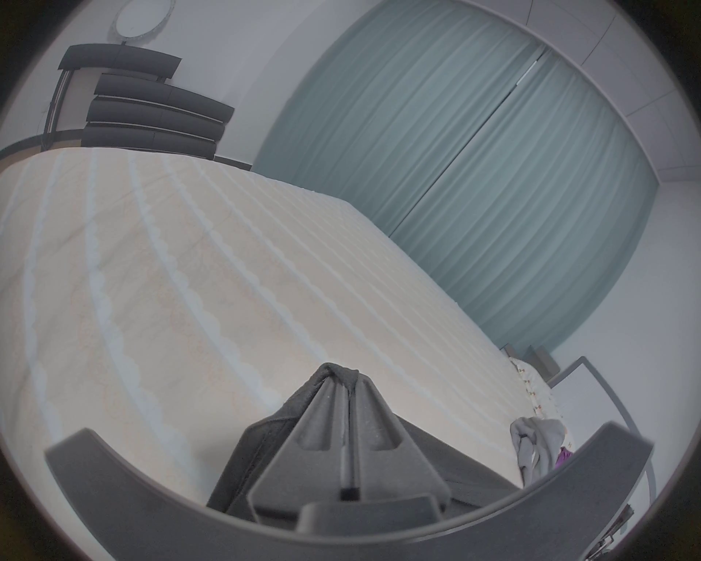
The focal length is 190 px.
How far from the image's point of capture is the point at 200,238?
0.200 metres

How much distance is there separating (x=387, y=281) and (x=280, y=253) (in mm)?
309

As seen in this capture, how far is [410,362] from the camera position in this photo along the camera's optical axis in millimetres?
295

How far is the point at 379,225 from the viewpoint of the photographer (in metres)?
1.392

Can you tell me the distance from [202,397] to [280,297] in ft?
0.456

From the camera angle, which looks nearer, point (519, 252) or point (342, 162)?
point (519, 252)

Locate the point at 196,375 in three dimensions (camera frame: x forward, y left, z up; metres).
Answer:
(0.108, 0.114, -0.071)

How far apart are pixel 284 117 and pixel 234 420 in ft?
7.457

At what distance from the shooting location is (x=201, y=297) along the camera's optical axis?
0.506 ft

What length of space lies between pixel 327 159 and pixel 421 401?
1715 millimetres

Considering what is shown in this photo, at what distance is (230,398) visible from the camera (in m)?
0.114

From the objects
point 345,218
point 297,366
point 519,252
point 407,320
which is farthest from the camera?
point 519,252

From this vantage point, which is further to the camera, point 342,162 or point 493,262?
point 342,162

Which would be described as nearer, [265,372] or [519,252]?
[265,372]

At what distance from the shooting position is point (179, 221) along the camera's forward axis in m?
0.192

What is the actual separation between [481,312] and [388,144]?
4.742 ft

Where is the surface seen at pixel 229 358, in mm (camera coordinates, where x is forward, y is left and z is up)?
(136, 100, -65)

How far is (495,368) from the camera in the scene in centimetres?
61.3

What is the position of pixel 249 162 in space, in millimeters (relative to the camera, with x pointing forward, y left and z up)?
(1712, 1088, 1285)

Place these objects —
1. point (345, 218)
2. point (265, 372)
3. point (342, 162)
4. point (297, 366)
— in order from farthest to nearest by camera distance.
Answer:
point (342, 162) > point (345, 218) > point (297, 366) > point (265, 372)

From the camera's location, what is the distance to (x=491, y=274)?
46.07 inches

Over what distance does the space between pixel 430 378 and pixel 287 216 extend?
0.445 m

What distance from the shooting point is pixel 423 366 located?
30.8 centimetres
